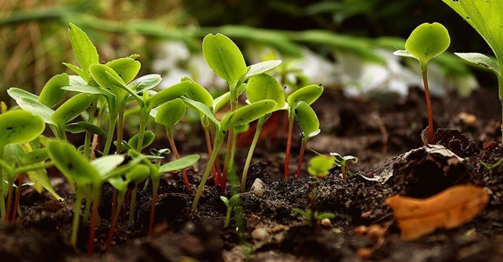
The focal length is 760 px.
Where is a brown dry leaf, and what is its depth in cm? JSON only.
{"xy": [437, 210], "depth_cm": 27.0}
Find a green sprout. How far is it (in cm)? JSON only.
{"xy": [234, 77], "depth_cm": 31.4}
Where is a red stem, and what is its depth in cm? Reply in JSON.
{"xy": [428, 106], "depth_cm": 33.0}
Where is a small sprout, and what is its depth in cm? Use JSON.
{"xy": [424, 52], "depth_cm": 31.4}
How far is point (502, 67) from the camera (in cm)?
31.7
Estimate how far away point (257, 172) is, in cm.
35.7
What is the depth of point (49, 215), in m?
0.301
